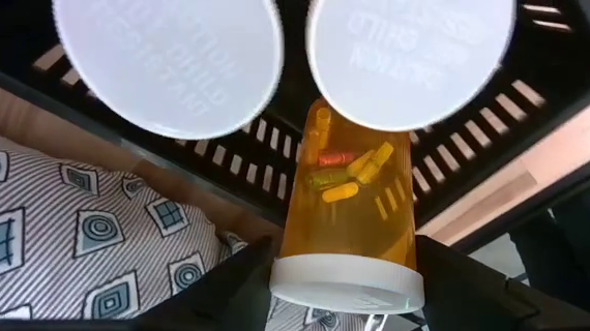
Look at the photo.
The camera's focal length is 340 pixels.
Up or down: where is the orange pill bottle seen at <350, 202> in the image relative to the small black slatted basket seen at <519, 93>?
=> Down.
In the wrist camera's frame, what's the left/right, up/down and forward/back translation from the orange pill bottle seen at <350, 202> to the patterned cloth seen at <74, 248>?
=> Left 3.5 in; down 0.6 in; forward 0.9 in.
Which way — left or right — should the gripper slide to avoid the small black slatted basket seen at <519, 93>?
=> Left.
